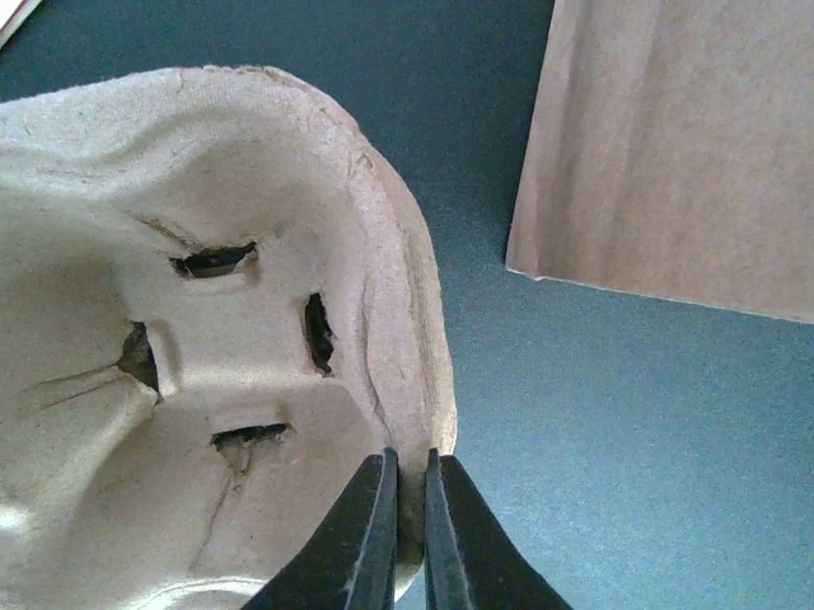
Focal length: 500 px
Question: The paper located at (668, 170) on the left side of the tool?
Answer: no

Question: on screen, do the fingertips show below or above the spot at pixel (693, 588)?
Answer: The fingertips appear above the spot at pixel (693, 588) in the picture.

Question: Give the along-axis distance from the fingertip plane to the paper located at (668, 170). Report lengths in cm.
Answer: 1.5cm in the pointing direction.

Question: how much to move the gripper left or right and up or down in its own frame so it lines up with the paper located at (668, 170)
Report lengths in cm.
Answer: Move 4.4cm to the right and 5.6cm up.

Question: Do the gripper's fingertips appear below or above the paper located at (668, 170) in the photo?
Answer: In the photo, the gripper's fingertips are below the paper located at (668, 170).

